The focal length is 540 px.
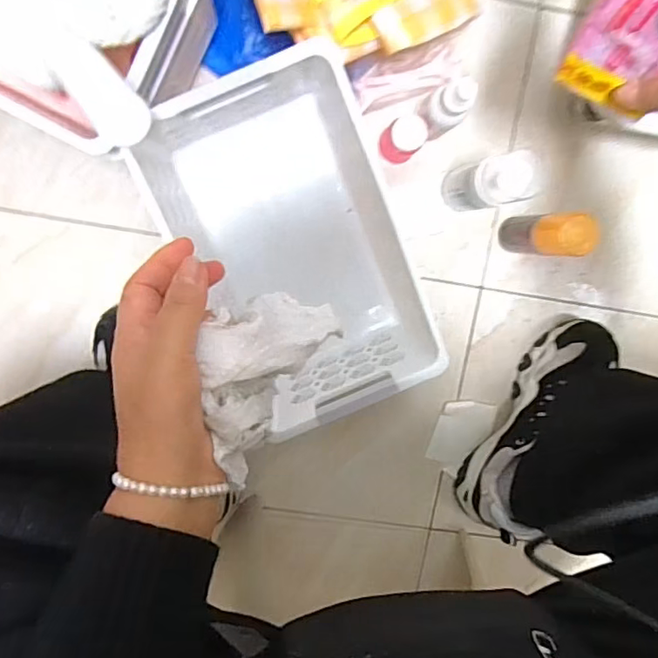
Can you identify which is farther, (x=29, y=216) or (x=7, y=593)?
(x=29, y=216)

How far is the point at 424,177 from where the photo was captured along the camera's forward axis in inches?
23.75

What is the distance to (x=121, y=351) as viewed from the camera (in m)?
0.276

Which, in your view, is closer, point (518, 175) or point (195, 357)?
point (195, 357)

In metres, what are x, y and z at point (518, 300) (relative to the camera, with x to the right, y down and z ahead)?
(0.221, -0.033, 0.631)

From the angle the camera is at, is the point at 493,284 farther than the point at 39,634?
Yes

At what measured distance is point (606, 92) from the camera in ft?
1.151

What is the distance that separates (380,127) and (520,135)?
0.525 ft

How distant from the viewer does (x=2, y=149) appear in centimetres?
56.8

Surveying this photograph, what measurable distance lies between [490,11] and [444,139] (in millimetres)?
136

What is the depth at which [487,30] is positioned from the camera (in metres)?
0.579

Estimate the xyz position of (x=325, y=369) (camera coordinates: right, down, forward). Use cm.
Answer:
(-0.4, 4.4, 58.5)

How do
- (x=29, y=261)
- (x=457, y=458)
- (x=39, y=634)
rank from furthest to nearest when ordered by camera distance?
(x=457, y=458) > (x=29, y=261) > (x=39, y=634)

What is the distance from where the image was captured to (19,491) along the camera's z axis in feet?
0.984

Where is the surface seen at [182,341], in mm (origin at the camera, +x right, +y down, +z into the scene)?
(-71, 6, 265)

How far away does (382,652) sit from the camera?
0.283 m

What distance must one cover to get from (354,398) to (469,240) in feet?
0.799

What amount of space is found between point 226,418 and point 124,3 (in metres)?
0.307

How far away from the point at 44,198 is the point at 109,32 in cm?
25.2

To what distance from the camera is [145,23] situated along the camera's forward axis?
38.7cm

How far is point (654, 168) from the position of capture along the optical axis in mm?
583

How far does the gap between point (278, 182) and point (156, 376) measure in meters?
0.377

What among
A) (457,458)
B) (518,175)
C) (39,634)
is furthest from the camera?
(457,458)
